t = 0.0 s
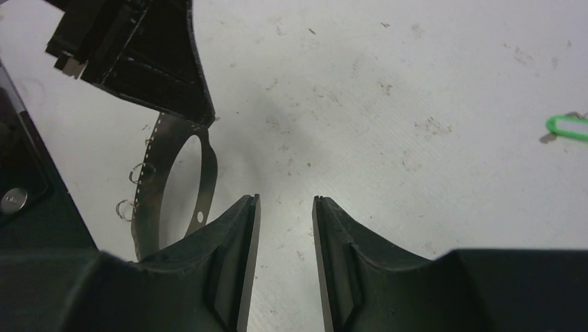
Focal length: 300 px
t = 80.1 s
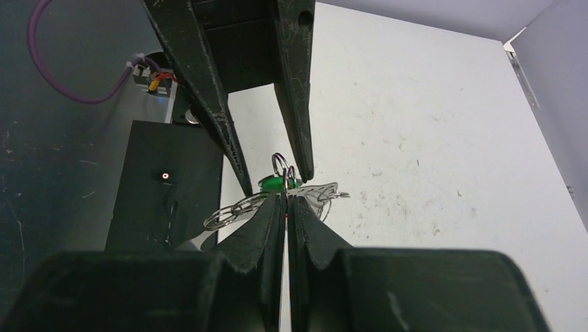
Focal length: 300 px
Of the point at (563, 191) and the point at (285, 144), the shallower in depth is the point at (285, 144).
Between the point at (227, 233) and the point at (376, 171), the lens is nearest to the point at (227, 233).
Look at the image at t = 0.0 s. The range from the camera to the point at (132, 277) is 4.0 cm.
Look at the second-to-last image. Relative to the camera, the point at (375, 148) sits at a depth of 31.6 cm.
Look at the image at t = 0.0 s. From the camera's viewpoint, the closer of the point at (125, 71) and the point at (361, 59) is the point at (125, 71).
